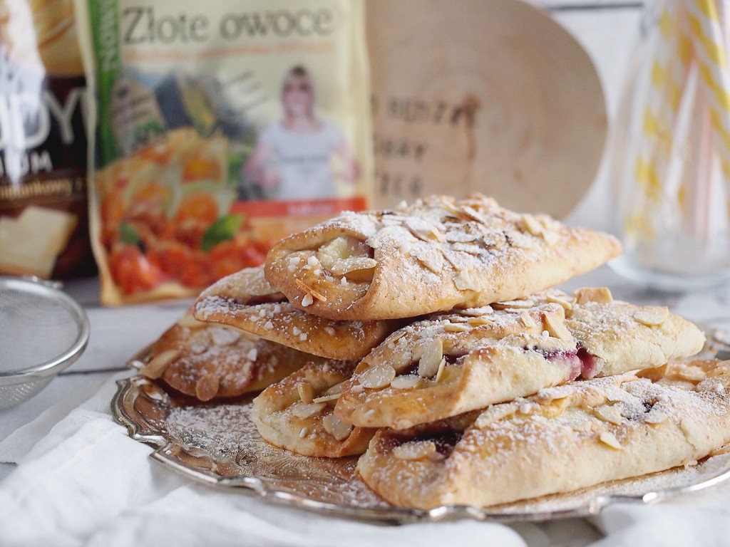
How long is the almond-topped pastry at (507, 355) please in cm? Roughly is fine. 11
